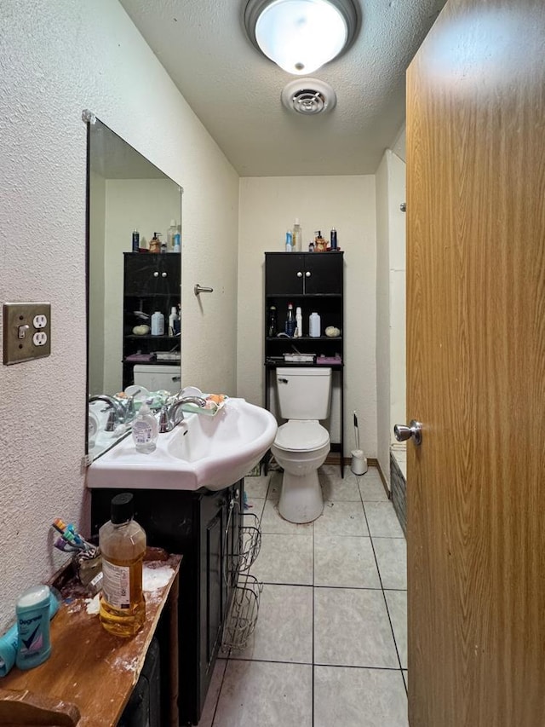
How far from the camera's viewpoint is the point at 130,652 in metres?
0.70

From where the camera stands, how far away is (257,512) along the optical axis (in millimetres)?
2287

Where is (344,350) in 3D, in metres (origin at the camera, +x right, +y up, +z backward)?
(0.56, 0.10, -2.85)

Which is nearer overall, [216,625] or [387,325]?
[216,625]

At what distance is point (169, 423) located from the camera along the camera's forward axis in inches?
49.4

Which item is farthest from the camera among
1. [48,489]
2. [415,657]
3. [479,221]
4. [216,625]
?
[216,625]

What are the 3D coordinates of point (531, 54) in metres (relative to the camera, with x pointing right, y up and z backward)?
(0.37, 0.44, -0.52)

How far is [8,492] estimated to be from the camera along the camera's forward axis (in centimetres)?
74

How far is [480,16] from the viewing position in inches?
25.9

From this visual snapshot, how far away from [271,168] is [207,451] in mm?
2170

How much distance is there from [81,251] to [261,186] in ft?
7.30

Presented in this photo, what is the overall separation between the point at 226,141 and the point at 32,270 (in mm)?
1846

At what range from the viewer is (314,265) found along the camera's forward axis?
2.71m

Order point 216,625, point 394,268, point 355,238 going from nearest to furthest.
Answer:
point 216,625, point 394,268, point 355,238

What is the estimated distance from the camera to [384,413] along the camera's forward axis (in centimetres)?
257

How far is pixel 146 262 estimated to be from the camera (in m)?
1.41

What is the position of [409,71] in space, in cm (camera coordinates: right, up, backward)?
(39, 83, -104)

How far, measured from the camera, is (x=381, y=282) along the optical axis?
262cm

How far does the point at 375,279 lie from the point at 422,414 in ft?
6.79

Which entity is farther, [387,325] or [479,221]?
[387,325]

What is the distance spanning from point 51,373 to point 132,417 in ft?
1.43

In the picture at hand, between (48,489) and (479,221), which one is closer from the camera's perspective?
(479,221)

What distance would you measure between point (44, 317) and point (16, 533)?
1.52 ft
